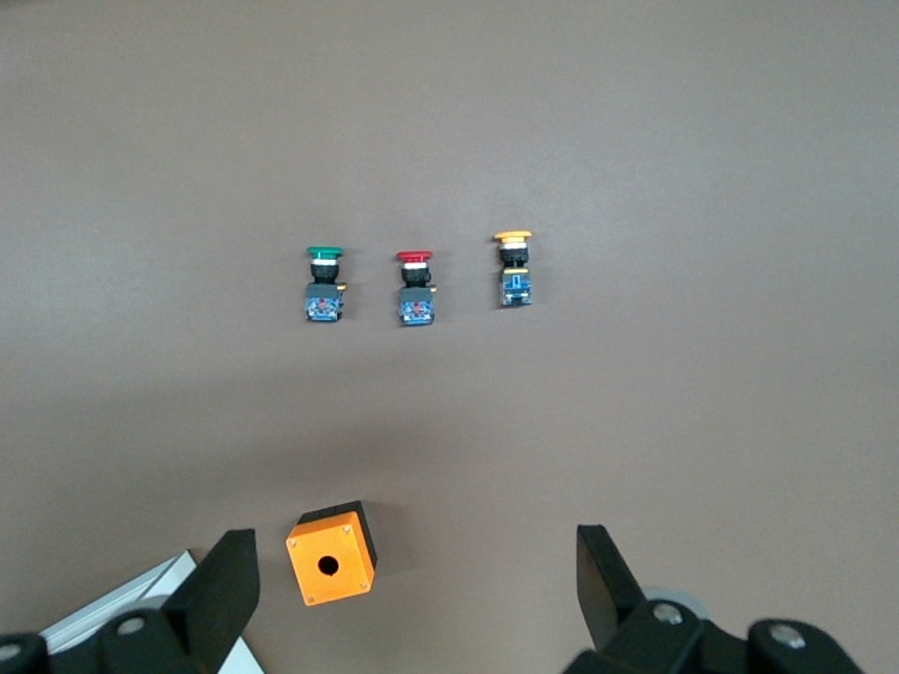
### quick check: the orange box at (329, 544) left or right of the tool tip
Left

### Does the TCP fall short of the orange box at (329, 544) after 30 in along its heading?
No

